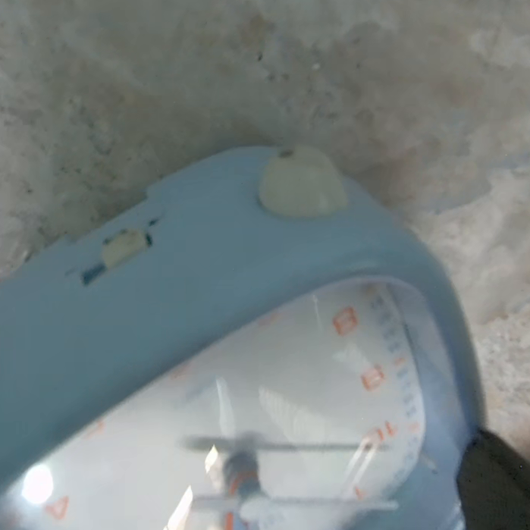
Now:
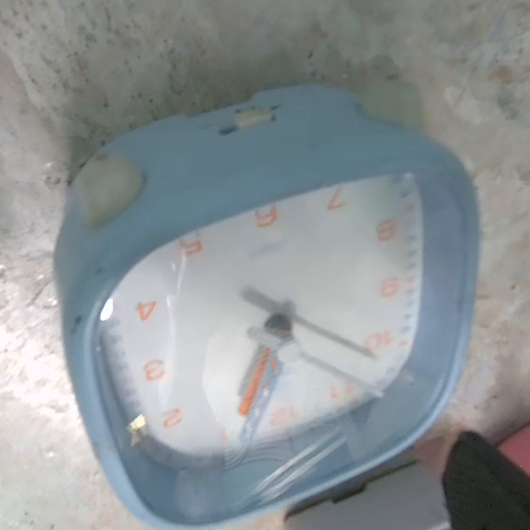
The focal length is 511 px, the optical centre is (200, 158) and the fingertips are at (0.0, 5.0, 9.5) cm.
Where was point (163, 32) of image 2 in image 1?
[65, 92]
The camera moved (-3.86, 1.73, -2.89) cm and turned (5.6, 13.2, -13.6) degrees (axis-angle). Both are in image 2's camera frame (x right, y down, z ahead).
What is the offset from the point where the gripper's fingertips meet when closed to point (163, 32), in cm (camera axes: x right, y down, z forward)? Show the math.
Same point in image 1: (65, 92)
Lens distortion: small
Corrected for the turn = (65, 92) rotated by (-5.6, -13.2, 13.6) degrees = (-52, 92)
Parallax in x = -52 - 163 = -215 px
Pixels from centre = -52 - 200 = -252 px
Depth = (focal length * move right - pixels from centre * move ahead) / parallax = (511 * (-3.86) - (-252) * (-2.89)) / (-215) = (-1972.46 - 728.28) / (-215) = -2700.74 / (-215) = 12.6 cm
Right of the camera ~ -0.9 cm
Down from the camera ~ -2.9 cm
Offset = (right, down, depth) - fingertips = (-0.9, -2.9, 12.6) - (0.0, 5.0, 9.5) = (-0.9, -7.9, 3.1) cm
Is that point where the fingertips would close? no
